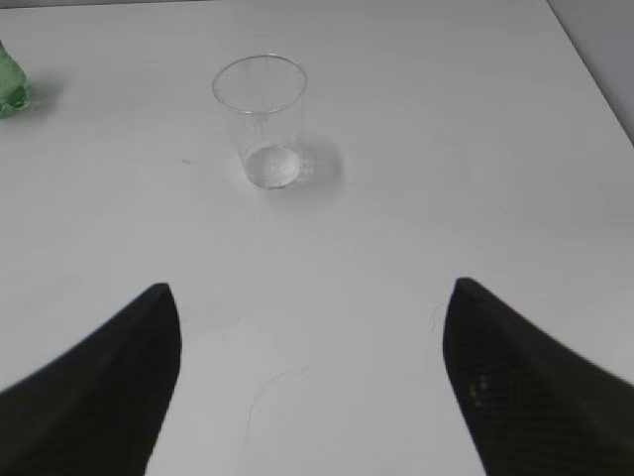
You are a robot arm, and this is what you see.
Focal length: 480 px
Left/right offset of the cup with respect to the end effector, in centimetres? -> left 4.0
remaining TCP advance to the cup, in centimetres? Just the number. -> 31.9
